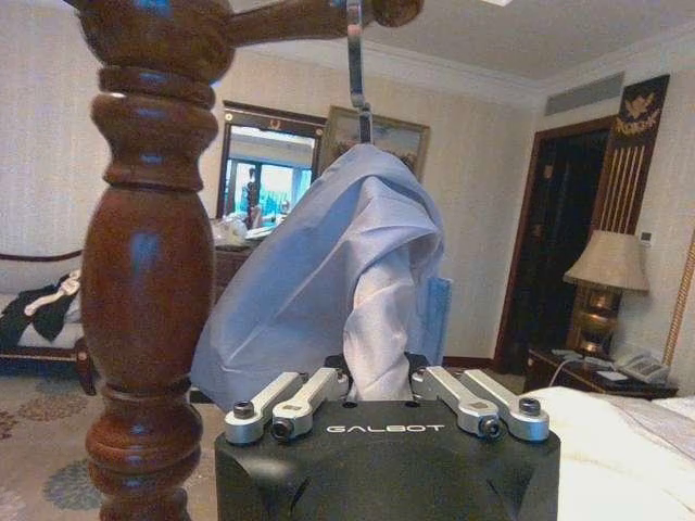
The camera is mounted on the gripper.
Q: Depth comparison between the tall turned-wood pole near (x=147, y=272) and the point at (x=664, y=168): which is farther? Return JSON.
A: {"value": "point at (x=664, y=168)"}
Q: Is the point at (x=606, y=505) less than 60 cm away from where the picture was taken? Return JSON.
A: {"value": false}
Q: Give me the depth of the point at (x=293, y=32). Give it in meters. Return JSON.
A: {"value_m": 0.264}
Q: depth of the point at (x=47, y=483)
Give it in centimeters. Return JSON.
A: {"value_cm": 172.8}
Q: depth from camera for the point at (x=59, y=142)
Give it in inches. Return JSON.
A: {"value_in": 115.0}
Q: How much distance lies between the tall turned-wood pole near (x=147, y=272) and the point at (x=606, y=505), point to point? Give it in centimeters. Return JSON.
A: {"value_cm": 128.5}
